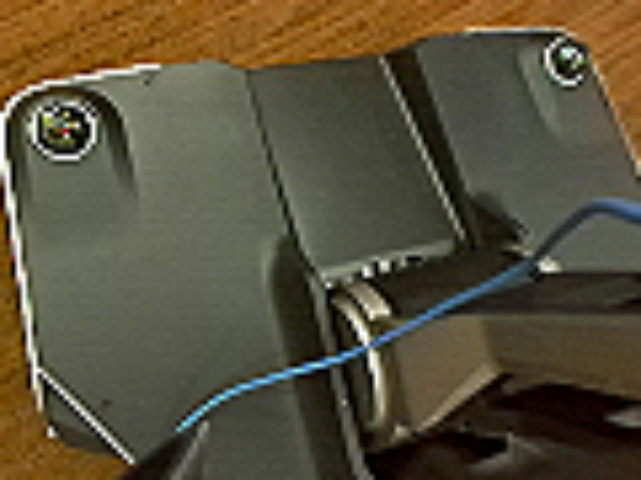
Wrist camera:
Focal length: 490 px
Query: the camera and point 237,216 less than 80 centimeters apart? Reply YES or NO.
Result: YES
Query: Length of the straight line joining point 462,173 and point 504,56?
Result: About 16.3 centimeters
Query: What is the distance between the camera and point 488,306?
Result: About 27.5 centimeters
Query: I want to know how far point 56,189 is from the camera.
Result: About 38.8 centimeters
